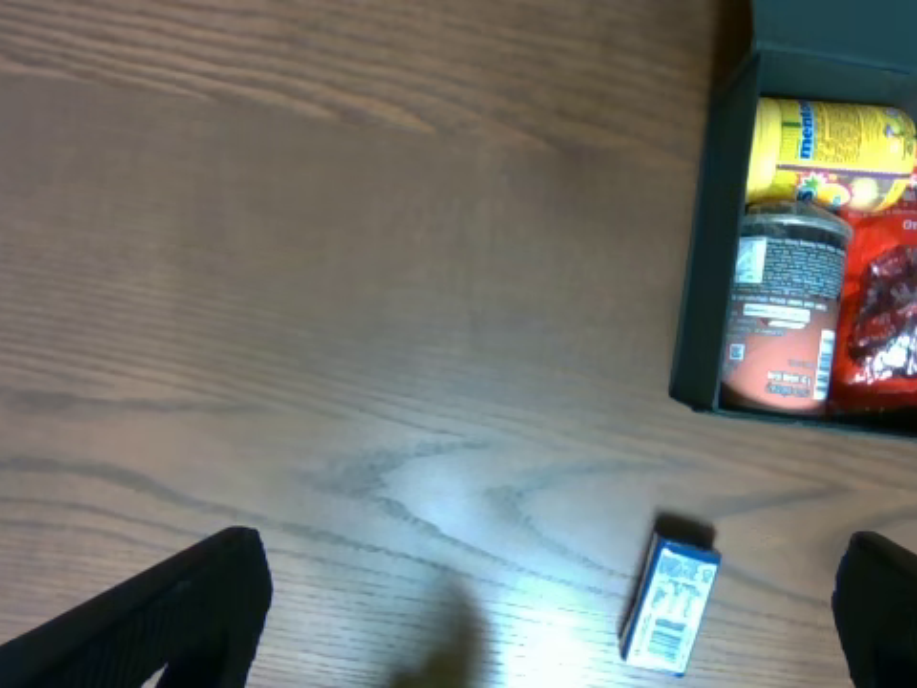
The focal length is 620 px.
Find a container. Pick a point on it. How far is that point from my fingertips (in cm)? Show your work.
Where the fingertips would meet: pixel (540, 563), depth ~ 9.5 cm
Container: pixel (795, 237), depth ~ 31.0 cm
Forward = object depth - fingertip depth = 31.0 - 9.5 = 21.5 cm
Right of the fingertips ~ 12.6 cm
Down from the fingertips ~ -8.7 cm
Total distance = sqrt(forward**2 + right**2 + down**2) = sqrt(21.5**2 + 12.6**2 + (-8.7)**2) = 26.4 cm
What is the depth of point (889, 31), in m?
0.306
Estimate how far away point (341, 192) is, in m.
0.376
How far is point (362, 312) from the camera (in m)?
0.378
